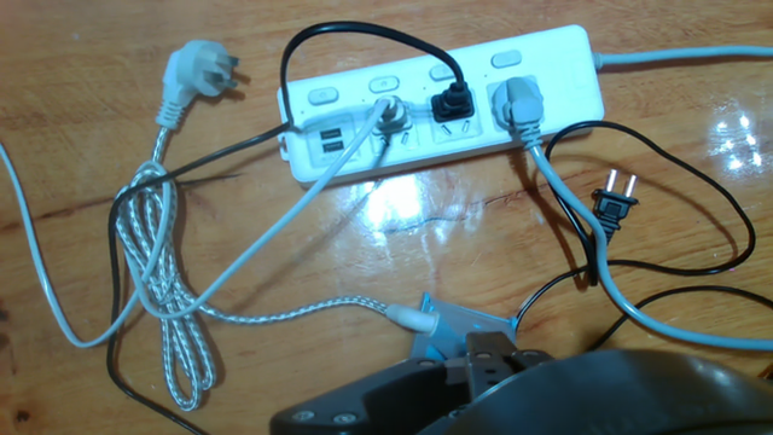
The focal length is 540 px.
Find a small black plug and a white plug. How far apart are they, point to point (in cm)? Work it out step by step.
Small black plug: at (612, 206), depth ≈ 37.5 cm
White plug: at (199, 67), depth ≈ 37.3 cm
Offset in the image plane ≈ 29.7 cm
Depth offset = 37.5 − 37.3 = 0.2 cm
Straight-line distance = √(offset in the image plane² + depth offset²) = √(29.7² + 0.2²) = 29.7 cm
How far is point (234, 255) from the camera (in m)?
0.393
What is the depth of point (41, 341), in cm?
38.9
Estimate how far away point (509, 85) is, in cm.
35.9
